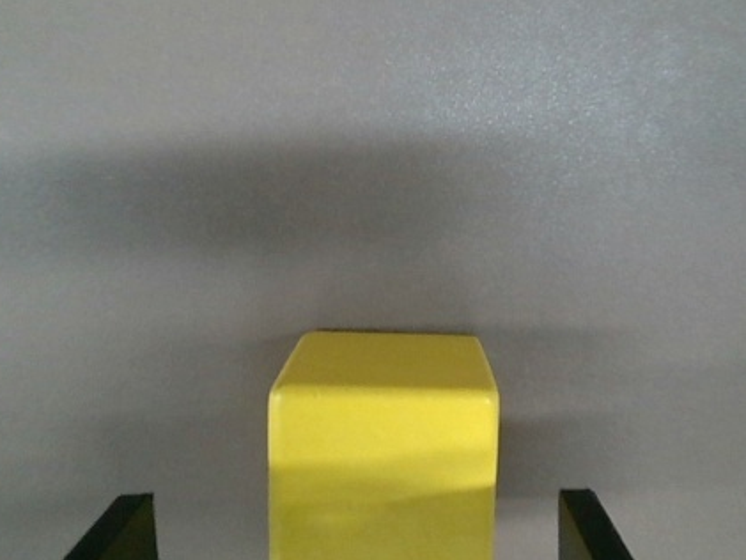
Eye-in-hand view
1. Robot, is the yellow block at (381, 419) under 1.5 cm from your finger tips? Reply YES or NO.
NO
